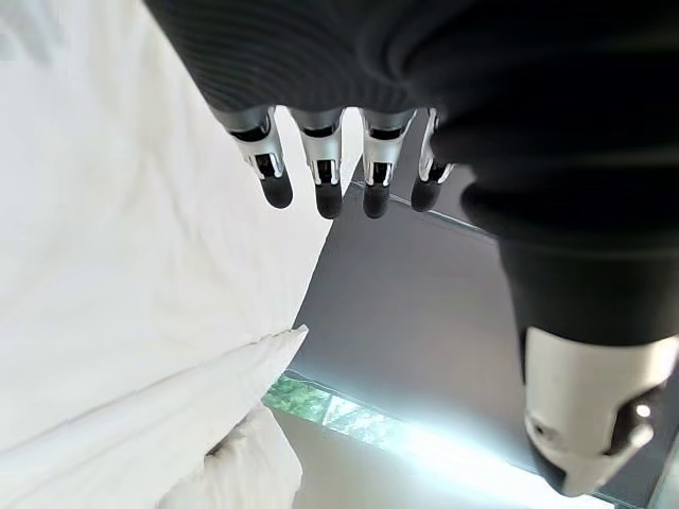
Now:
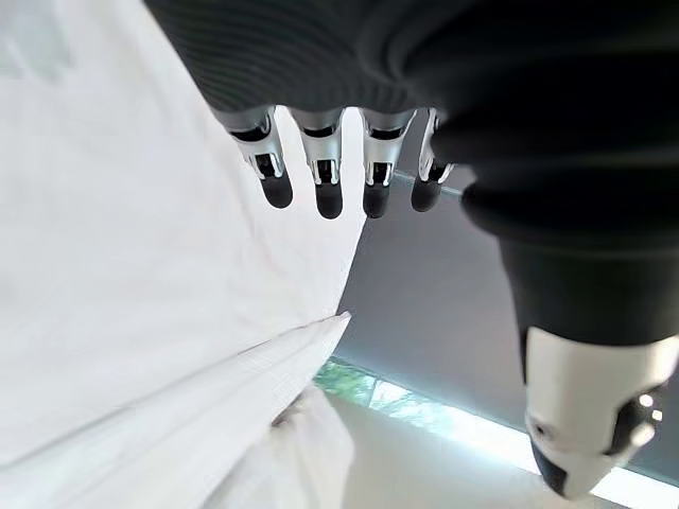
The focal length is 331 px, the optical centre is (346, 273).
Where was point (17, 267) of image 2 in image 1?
out of view
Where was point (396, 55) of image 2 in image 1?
on the gripper
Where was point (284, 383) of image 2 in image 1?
[226, 406]
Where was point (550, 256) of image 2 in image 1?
on the gripper
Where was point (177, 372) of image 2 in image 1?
[69, 415]
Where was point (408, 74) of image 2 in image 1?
on the gripper
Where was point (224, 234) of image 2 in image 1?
[147, 239]
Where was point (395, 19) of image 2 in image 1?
on the gripper
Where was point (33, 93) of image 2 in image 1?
out of view
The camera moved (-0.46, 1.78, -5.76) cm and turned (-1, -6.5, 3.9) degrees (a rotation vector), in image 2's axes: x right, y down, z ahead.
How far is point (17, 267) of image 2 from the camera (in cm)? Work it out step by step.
Same point in image 1: out of view, so can't triangulate
Depth ~ 17.0 cm
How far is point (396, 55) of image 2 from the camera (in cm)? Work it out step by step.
Same point in image 1: it moves with the camera, so can't triangulate
Depth ~ 5.5 cm
